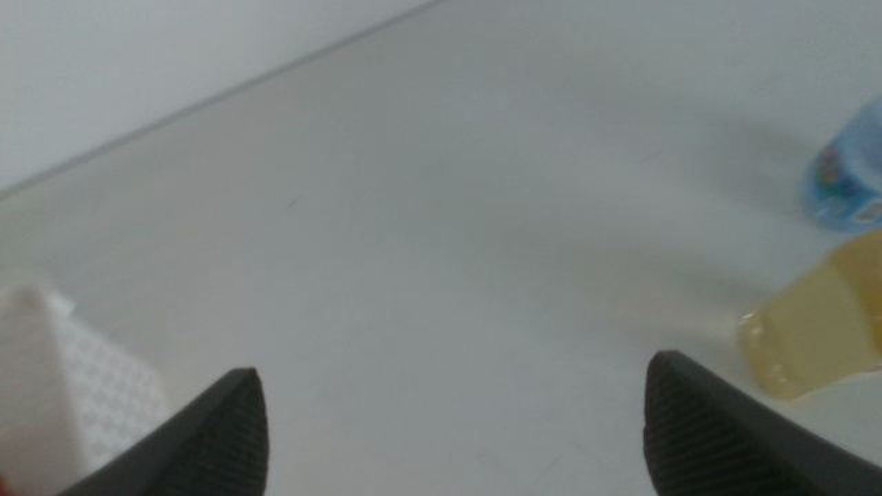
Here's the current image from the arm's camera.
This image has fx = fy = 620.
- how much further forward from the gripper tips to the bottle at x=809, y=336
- About 22.3 centimetres along the axis.
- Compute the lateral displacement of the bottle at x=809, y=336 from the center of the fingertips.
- My estimate is 21.1 centimetres right.
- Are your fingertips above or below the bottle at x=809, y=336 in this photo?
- The fingertips appear below the bottle at x=809, y=336 in the photo.
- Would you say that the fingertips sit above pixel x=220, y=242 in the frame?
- No.
